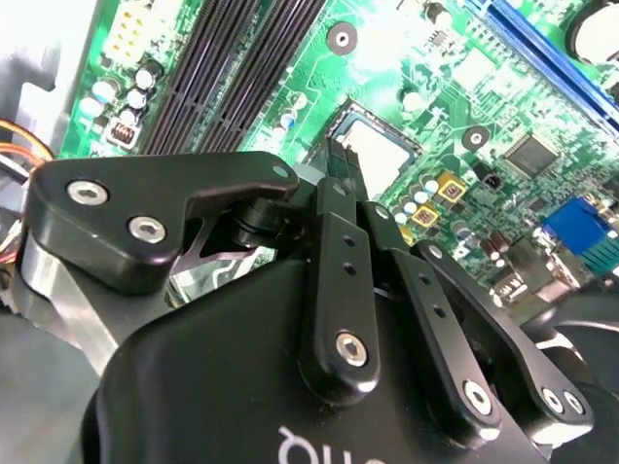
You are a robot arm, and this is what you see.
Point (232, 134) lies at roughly 16.5 cm from the camera.
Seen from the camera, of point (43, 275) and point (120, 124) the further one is point (120, 124).
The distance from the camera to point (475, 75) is 15.7 cm.
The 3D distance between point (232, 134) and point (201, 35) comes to 4.0 cm.
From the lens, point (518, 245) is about 21.2 cm away.
